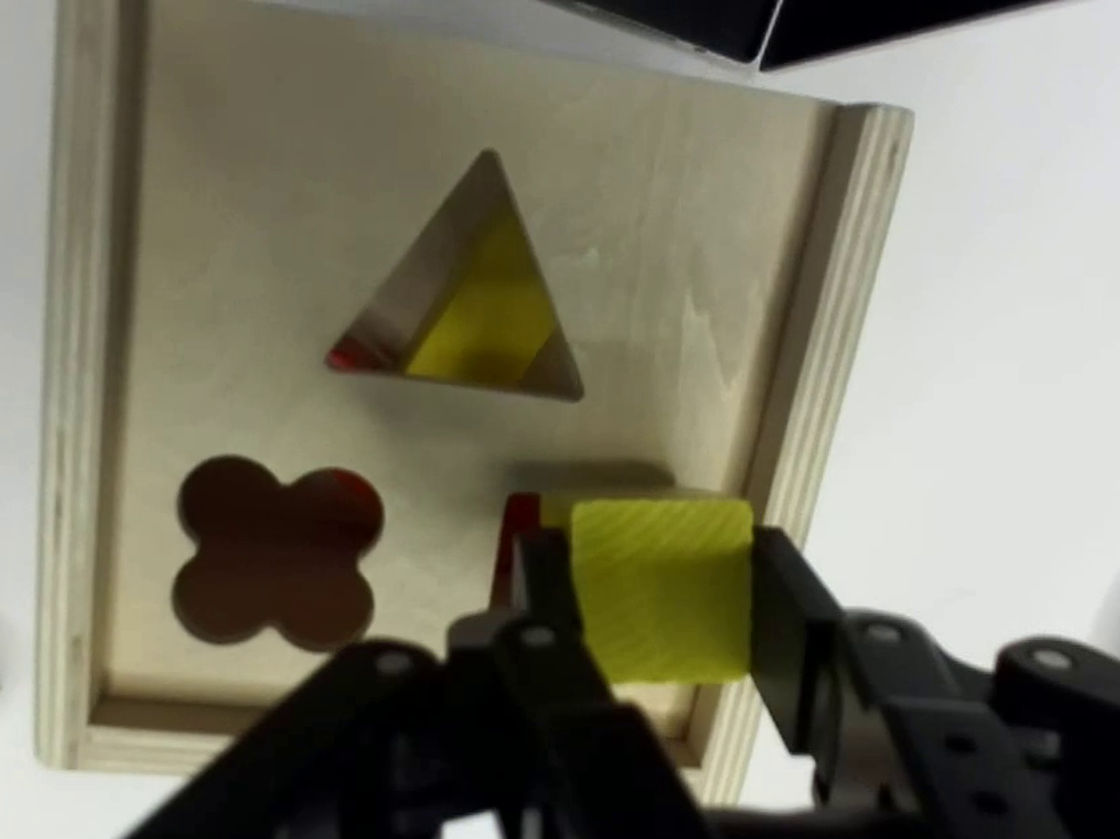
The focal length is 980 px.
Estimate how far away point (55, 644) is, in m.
0.18
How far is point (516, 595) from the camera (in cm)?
15.2
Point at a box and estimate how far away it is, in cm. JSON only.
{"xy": [275, 131], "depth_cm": 16.5}
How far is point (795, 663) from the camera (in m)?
0.14
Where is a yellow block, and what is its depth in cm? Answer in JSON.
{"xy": [660, 552], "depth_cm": 16.2}
